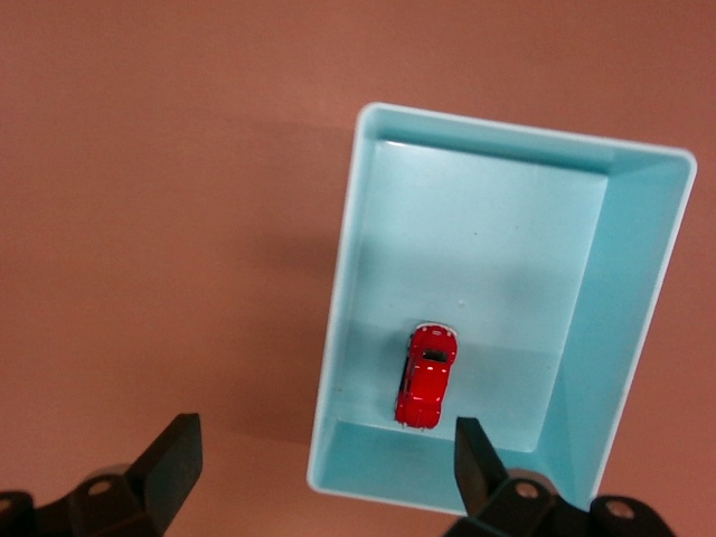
1. to point at the box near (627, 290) how must the gripper move in left right and up down
Answer in cm. Number only. Use signs: + is right and up.
[23.1, 2.1]
2. Tell me how much farther the gripper must advance to line up with the box. Answer in cm. Number only.
19.0
3. The toy sideways from the fingers: how far in cm? Number only. Positive means right.
7.5
